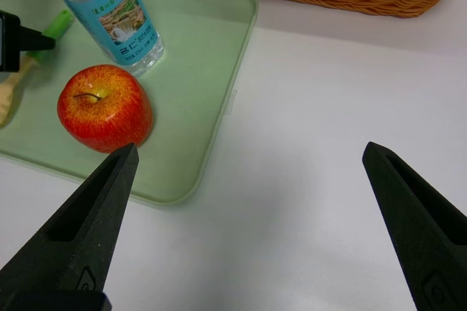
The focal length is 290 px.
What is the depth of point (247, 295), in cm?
24.9
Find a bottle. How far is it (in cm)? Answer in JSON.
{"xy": [114, 19], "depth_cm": 25.7}
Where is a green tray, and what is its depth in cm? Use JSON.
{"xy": [202, 26], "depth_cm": 34.1}
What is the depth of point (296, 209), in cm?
26.6
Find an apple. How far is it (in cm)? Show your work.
Pixel: (104, 107)
Edges: (77, 139), (136, 80)
Span in pixels = sqrt((136 - 77)^2 + (139 - 80)^2) = 83 px
Physical span ≈ 7.2 cm
Depth = focal length * physical span / span in pixels = 290 * 7.2 / 83 = 25.2 cm
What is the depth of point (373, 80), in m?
0.295
